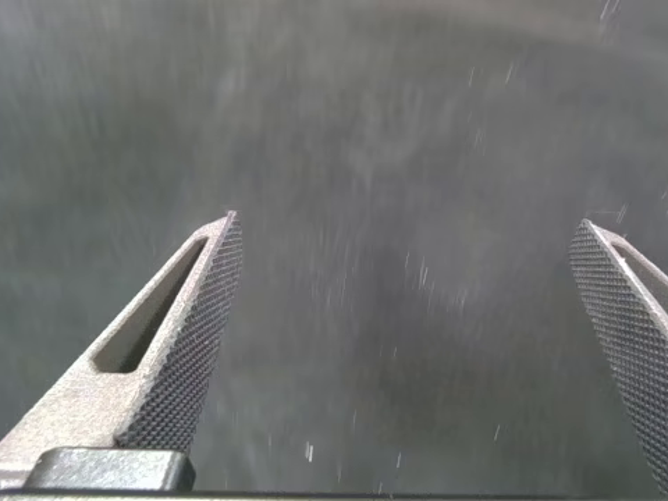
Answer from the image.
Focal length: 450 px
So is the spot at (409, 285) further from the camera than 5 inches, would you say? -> yes
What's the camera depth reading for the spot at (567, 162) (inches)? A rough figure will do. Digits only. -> 10
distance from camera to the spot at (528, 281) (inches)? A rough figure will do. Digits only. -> 9
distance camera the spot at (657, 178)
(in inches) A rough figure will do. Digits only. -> 10
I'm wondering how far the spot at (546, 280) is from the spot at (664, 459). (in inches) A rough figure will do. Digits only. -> 6
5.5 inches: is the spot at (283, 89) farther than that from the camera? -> yes
